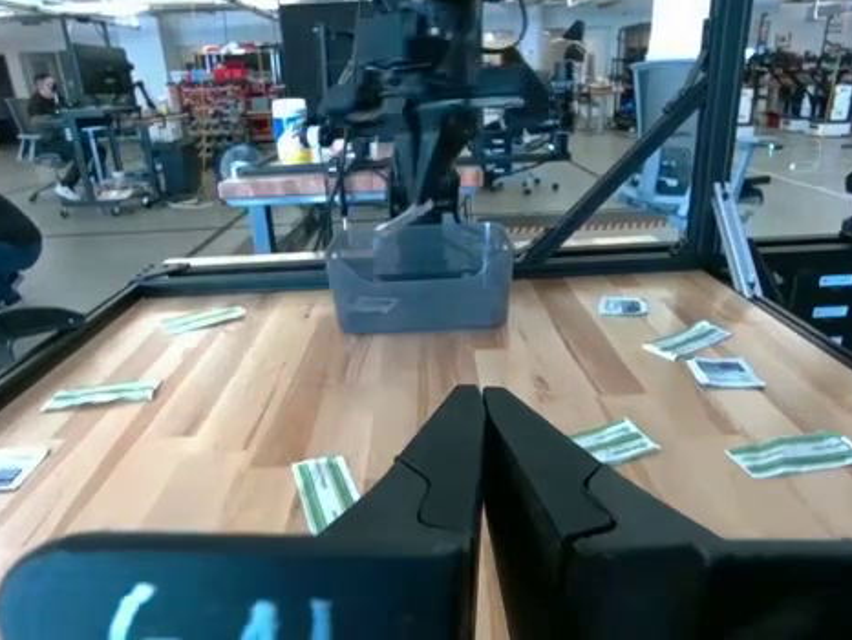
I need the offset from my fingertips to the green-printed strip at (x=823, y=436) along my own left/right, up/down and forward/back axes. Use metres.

To bring the fingertips to the green-printed strip at (x=823, y=436), the gripper must move 0.265 meters to the right, 0.167 meters down and 0.269 meters forward.

